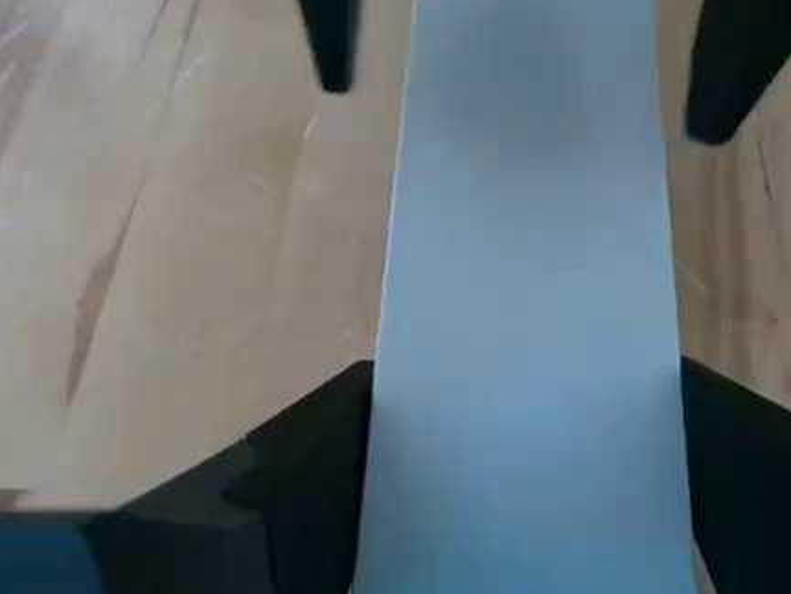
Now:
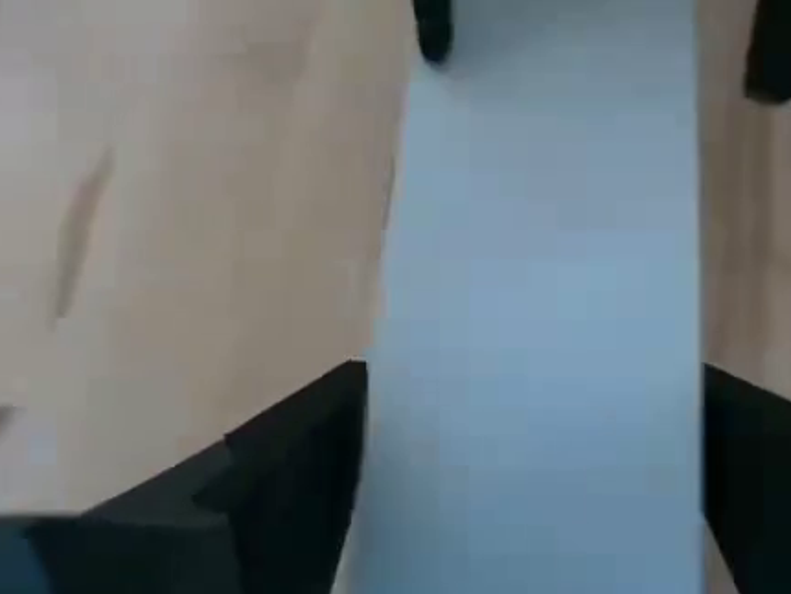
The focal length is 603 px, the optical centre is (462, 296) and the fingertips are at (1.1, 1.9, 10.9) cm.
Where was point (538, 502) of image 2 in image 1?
[527, 501]
